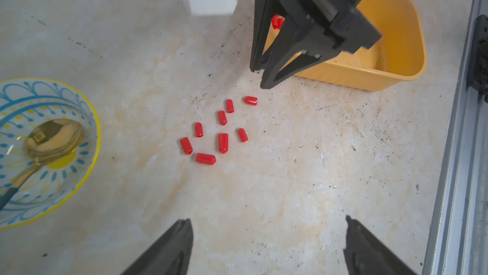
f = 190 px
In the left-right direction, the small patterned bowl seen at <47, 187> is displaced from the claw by 22 centimeters to the left.
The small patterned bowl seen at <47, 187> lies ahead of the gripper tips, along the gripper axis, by 8 centimeters.
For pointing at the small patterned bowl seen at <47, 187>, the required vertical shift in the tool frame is down.
